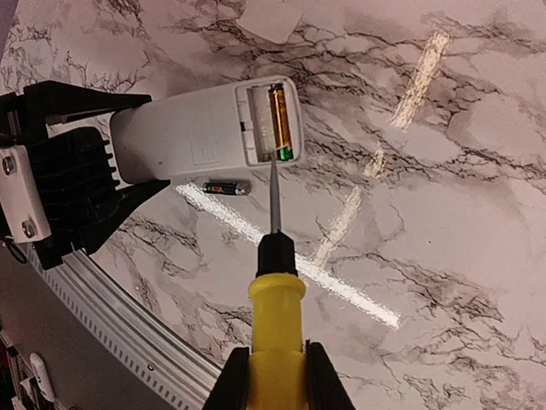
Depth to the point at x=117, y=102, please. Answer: Maybe 18.0 cm.
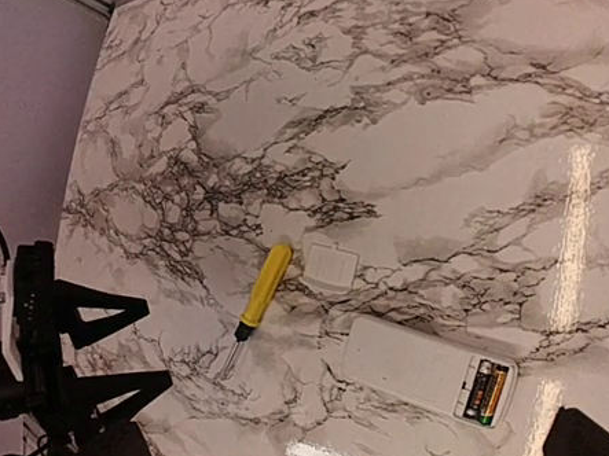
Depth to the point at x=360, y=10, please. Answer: Maybe 42.8 cm.
